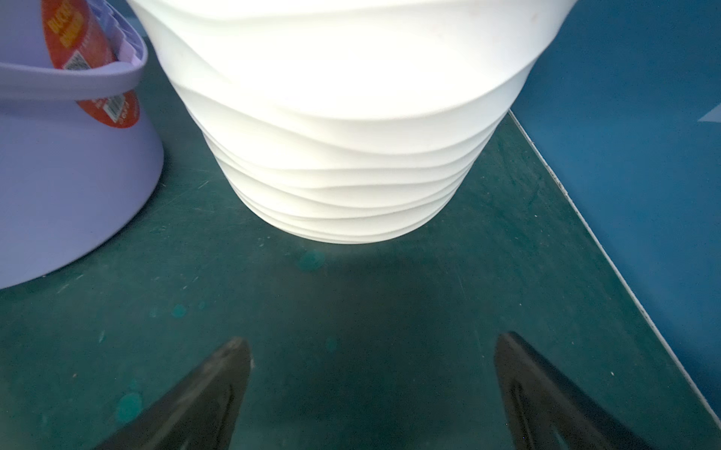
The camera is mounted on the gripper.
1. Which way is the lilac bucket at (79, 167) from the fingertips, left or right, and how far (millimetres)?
171 to the left
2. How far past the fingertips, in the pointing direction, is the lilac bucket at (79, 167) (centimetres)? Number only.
7.9
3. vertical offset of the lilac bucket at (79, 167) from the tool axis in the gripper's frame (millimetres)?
44 up
